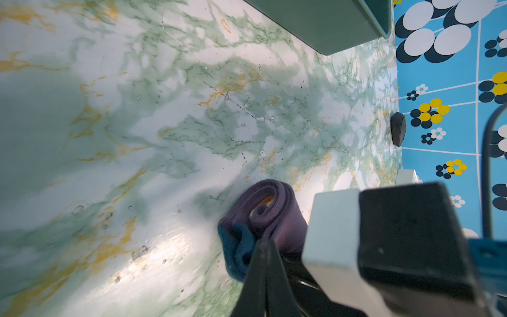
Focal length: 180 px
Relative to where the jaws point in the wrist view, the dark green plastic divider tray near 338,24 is 11.3 cm up.
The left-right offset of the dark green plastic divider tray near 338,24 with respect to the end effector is 8.6 cm right.
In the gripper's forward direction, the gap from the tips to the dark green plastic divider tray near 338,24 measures 17.3 cm.
